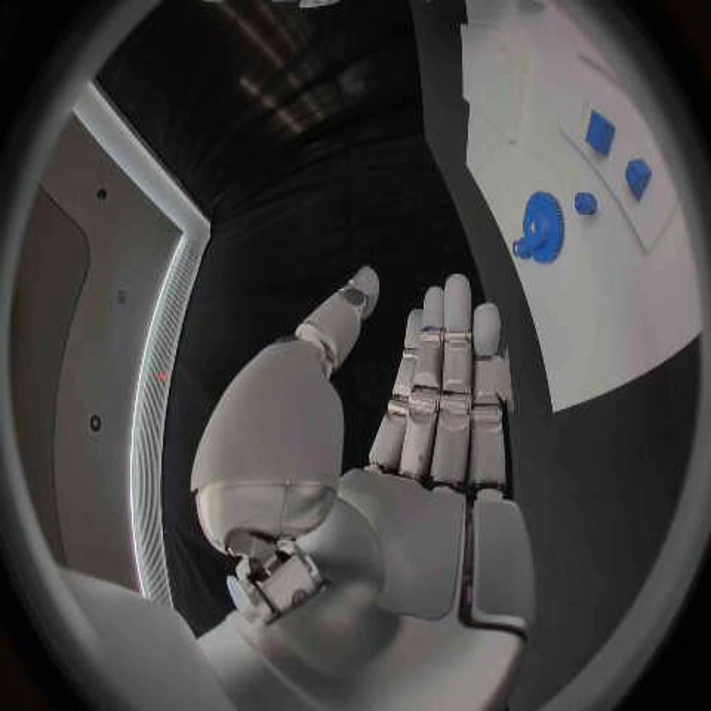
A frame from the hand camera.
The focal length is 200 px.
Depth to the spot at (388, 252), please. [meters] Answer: 0.751
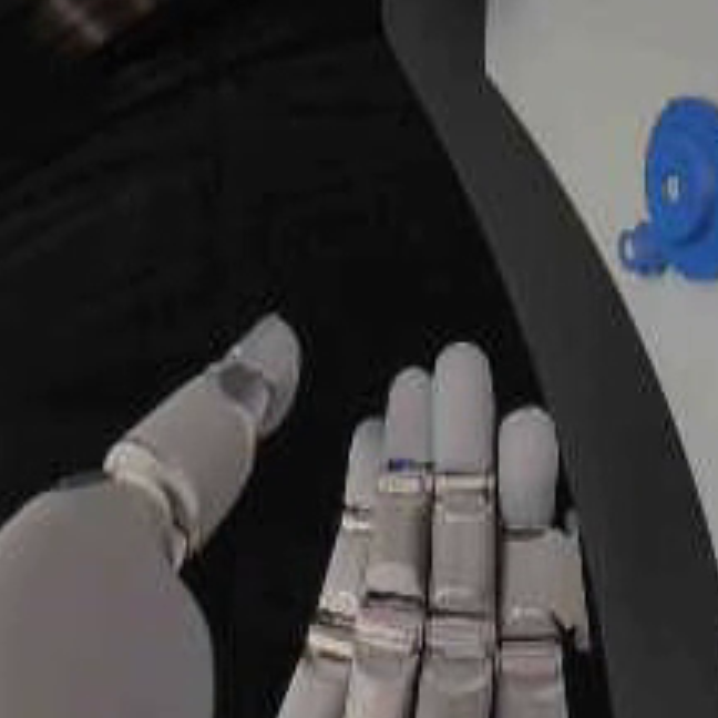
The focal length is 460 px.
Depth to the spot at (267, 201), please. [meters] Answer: 0.933
